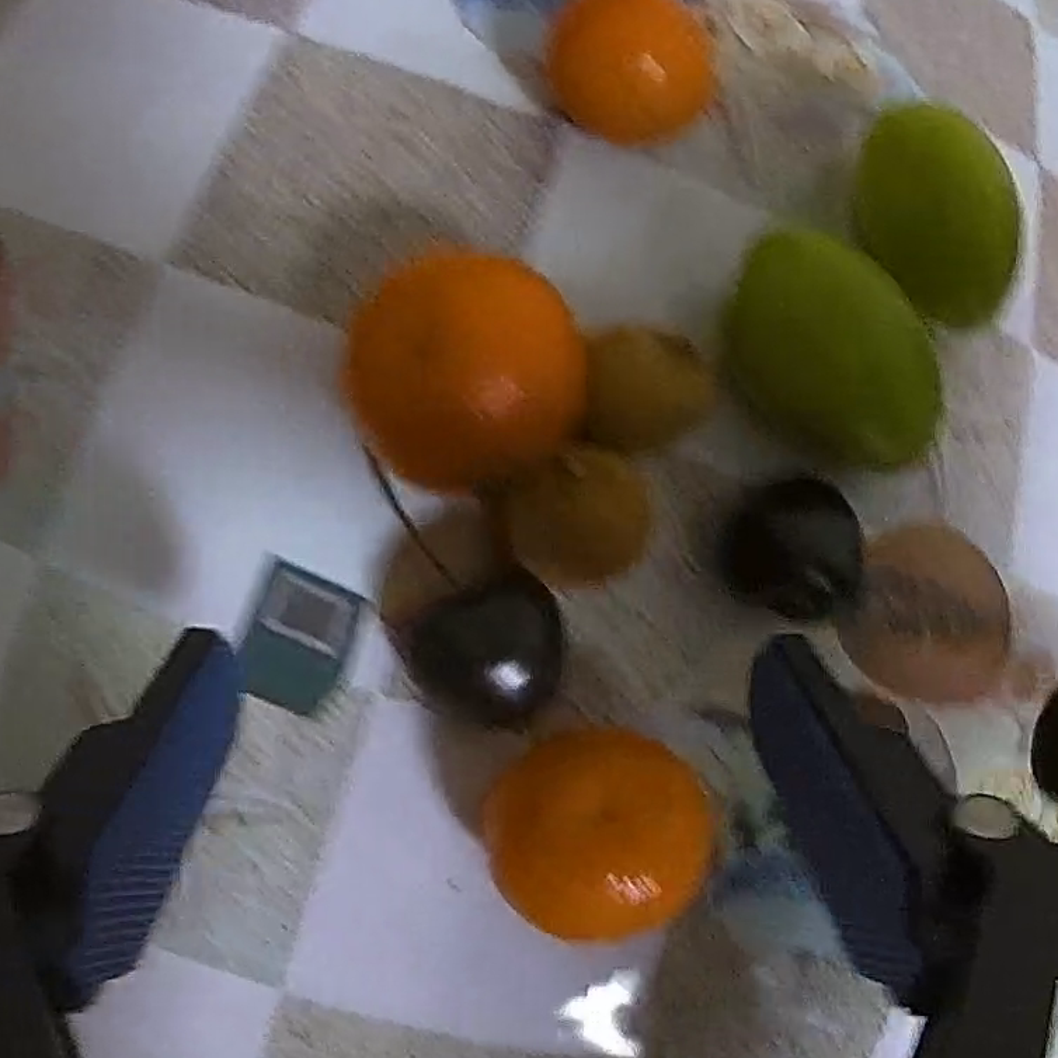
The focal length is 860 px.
- width (the dark plum): 27 mm
